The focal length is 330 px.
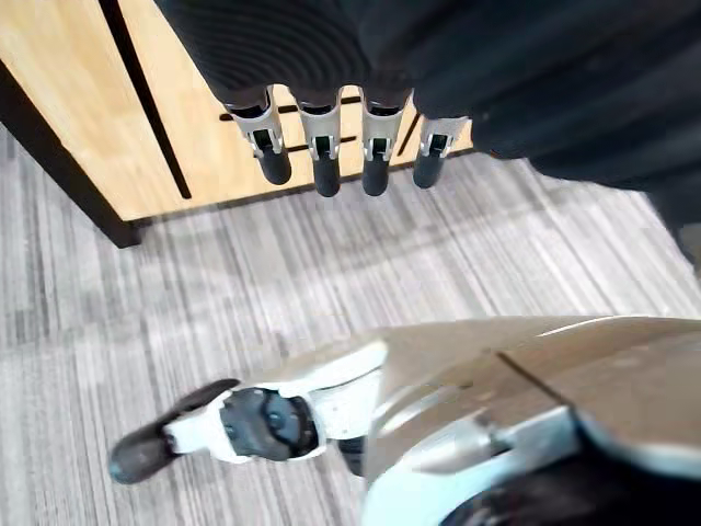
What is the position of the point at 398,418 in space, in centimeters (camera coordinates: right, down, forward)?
(1.4, 5.3, 12.1)

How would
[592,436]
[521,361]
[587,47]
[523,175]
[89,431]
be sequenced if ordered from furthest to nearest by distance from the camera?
[523,175] > [89,431] > [521,361] > [592,436] > [587,47]

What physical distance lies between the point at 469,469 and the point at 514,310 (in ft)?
2.35

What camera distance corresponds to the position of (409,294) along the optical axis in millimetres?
695

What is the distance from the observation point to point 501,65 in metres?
0.05

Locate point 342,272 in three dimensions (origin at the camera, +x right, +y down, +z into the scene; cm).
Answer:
(-3.6, -0.2, 67.9)

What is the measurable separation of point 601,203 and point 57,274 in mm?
1240

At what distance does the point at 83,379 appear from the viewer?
534mm

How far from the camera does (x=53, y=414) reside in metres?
0.51

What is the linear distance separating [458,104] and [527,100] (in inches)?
0.56

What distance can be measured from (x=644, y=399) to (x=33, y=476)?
73.4 cm

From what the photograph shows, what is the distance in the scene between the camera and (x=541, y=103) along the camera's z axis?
6.4 cm

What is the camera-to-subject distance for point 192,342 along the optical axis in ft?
1.92

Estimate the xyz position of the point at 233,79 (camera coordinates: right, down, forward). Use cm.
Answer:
(-3.0, -4.6, 8.0)

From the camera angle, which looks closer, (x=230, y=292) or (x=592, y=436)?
(x=592, y=436)

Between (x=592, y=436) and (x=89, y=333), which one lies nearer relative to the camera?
(x=592, y=436)

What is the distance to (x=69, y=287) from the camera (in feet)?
1.91

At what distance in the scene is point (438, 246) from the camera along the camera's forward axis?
2.469 feet

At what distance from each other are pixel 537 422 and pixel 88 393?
66.8 cm

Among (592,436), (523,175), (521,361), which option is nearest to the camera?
(592,436)

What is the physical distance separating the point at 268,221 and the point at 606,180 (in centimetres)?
66.5

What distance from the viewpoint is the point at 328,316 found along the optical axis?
2.104ft
